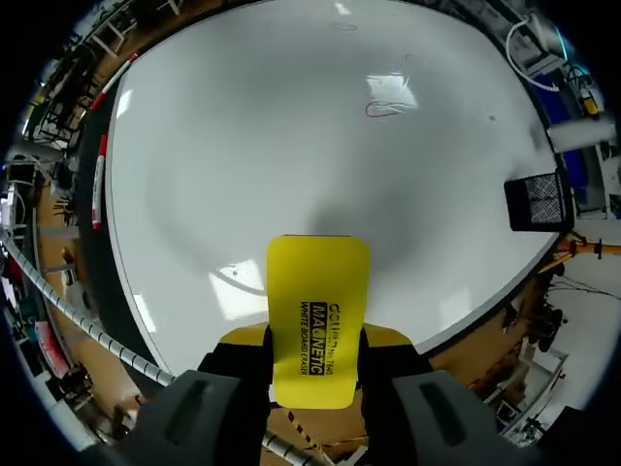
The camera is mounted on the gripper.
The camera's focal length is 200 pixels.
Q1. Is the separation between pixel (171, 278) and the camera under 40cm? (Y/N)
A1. Y

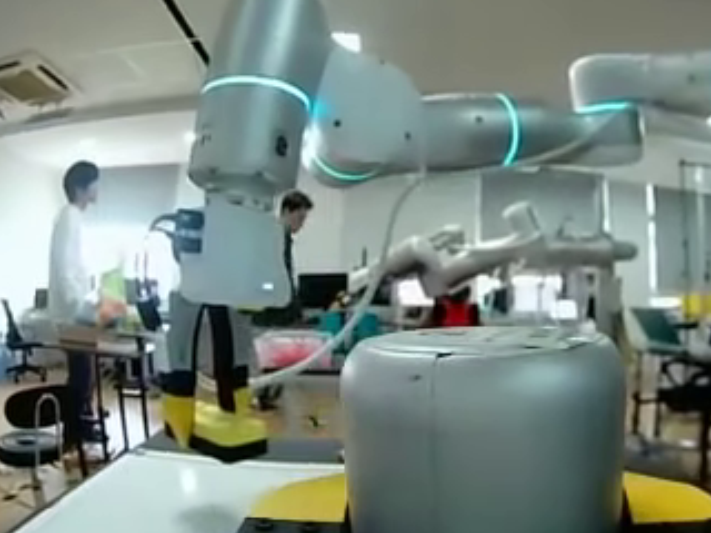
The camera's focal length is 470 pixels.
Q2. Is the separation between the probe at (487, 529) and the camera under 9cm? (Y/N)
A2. Y

